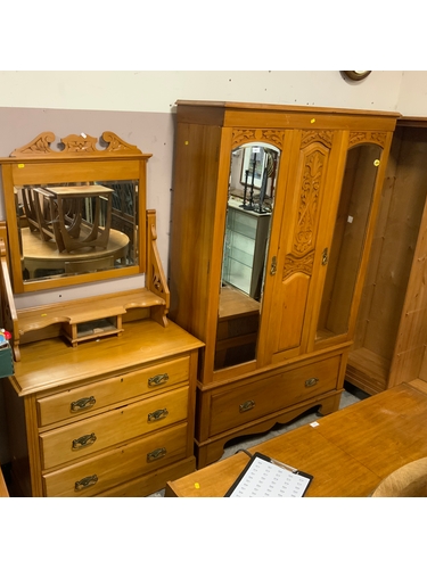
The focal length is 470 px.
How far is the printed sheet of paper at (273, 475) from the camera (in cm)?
157.3
